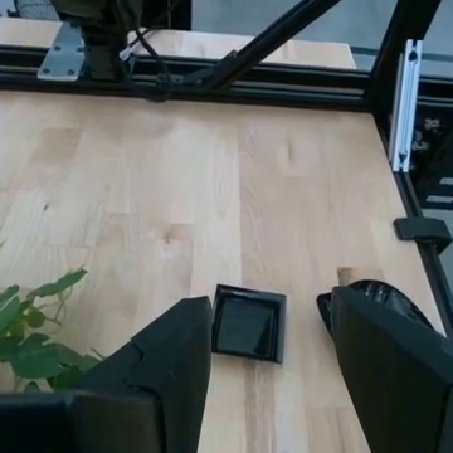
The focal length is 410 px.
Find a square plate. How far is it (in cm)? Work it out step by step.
Position in the image: (246, 326)
Opposite edges: (243, 356), (254, 290)
Apparent span = √((254 − 243)² + (356 − 290)²) = 67 px
Physical span ≈ 5.9 cm
Distance from the camera = focal length × physical span / apparent span = 410 × 5.9 / 67 = 36.1 cm
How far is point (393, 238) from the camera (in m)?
0.431
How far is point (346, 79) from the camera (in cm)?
57.6
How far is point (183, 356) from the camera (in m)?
0.073
